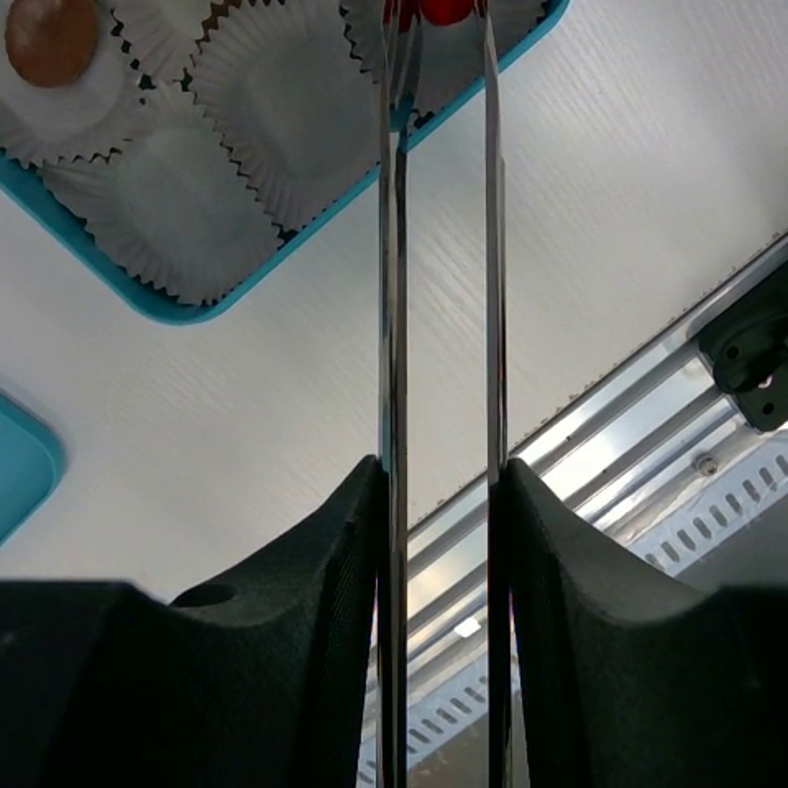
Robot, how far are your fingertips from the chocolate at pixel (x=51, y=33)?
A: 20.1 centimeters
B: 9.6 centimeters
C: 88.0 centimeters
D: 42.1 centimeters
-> A: 20.1 centimeters
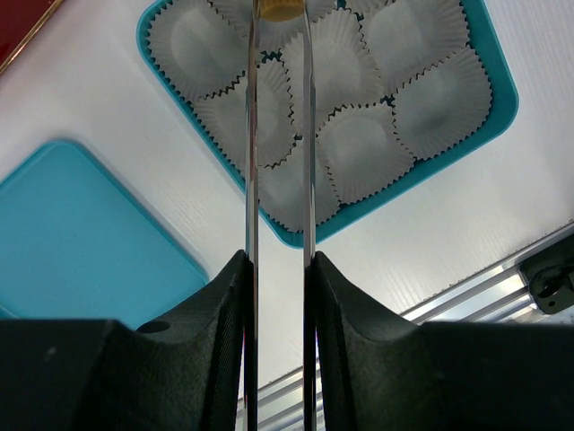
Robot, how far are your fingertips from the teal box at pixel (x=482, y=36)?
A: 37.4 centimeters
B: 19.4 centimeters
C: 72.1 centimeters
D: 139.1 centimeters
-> B: 19.4 centimeters
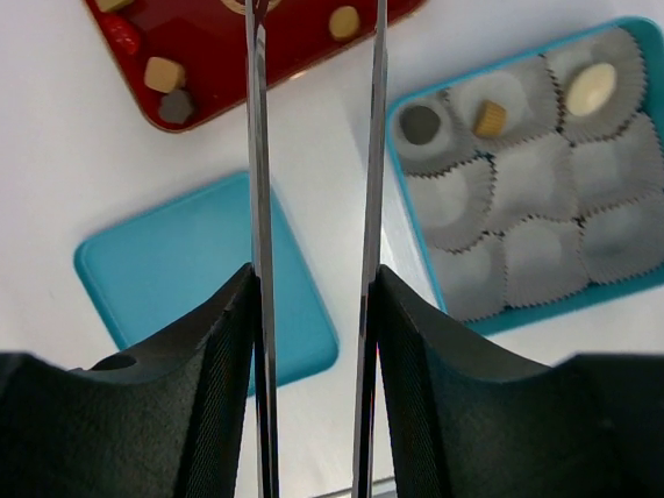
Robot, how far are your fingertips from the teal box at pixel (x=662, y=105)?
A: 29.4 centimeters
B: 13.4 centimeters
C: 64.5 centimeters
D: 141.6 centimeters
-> A: 29.4 centimeters
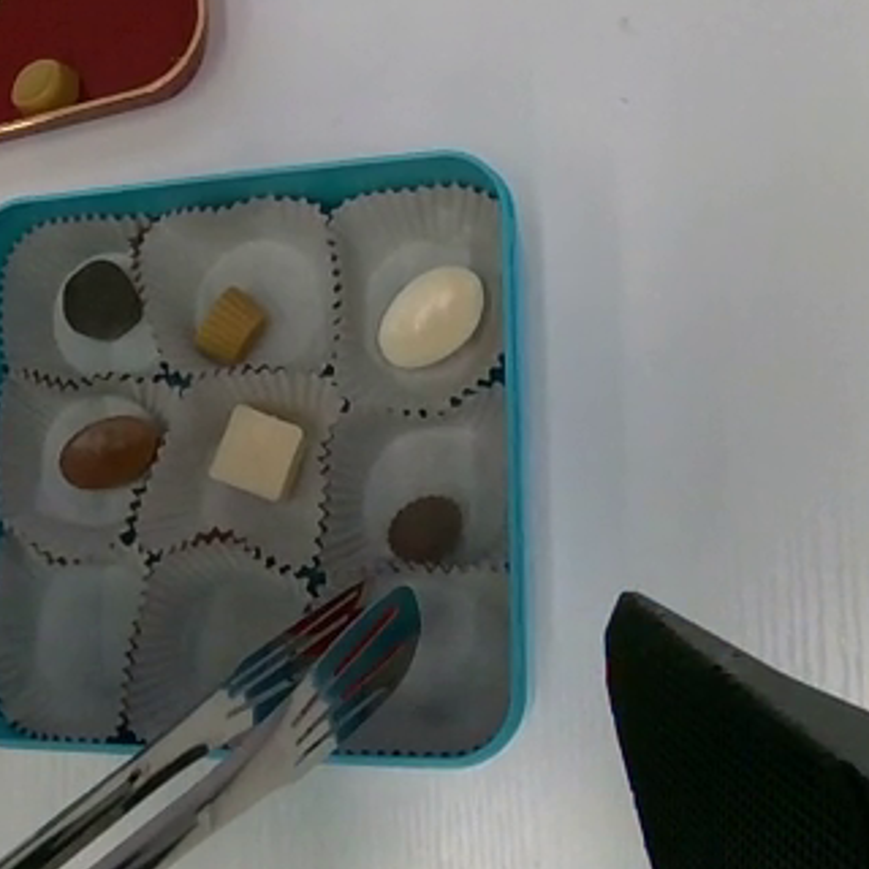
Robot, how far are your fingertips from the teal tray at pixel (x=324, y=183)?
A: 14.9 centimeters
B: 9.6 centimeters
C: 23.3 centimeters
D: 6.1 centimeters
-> C: 23.3 centimeters
